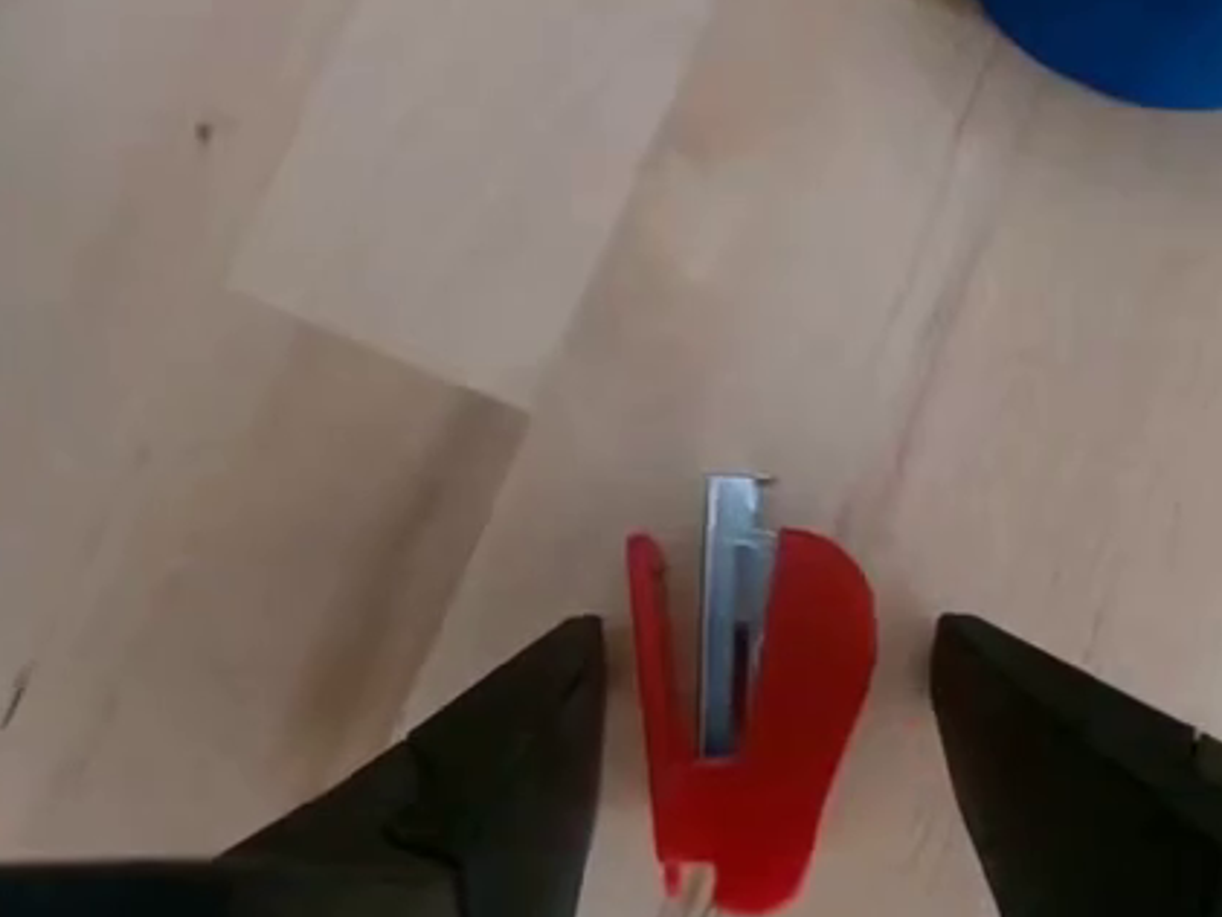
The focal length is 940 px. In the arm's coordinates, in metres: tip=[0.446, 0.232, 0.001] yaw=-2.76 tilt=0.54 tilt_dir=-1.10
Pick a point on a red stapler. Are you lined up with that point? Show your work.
Red stapler: pixel (741, 712)
Where the gripper would land: (783, 649)
Offset right in the image ≈ -0.005 m
Offset up in the image ≈ -0.007 m
Image right, in the arm's axes = (cos(yaw), sin(yaw)) = (cos(-2.76), sin(-2.76)) = (-0.928, -0.372)
Image up, in the arm's axes = (-sin(yaw), cos(yaw)) = (0.372, -0.928)
Move = offset right · image right + offset up · image up = -0.005 · (-0.928, -0.372) + (-0.007) · (0.372, -0.928) = (0.002, 0.008) m
Target = tip + move = (0.446, 0.232) + (0.002, 0.008) = (0.448, 0.240) m
Distance to move = √(0.002² + 0.008²) = 0.008 m
Lined up (within 0.02 m)? 0.008 < 0.02, so yes
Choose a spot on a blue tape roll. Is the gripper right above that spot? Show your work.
Blue tape roll: pixel (1191, 30)
Where the gripper would land: (783, 649)
Offset right in the image ≈ 0.050 m
Offset up in the image ≈ 0.074 m
Image right, in the arm's axes = (cos(yaw), sin(yaw)) = (cos(-2.76), sin(-2.76)) = (-0.928, -0.372)
Image up, in the arm's axes = (-sin(yaw), cos(yaw)) = (0.372, -0.928)
Move = offset right · image right + offset up · image up = 0.050 · (-0.928, -0.372) + 0.074 · (0.372, -0.928) = (-0.019, -0.087) m
Target = tip + move = (0.446, 0.232) + (-0.019, -0.087) = (0.427, 0.145) m
Distance to move = √((-0.019)² + (-0.087)²) = 0.089 m
Lined up (within 0.02 m)? 0.089 ≥ 0.02, so no
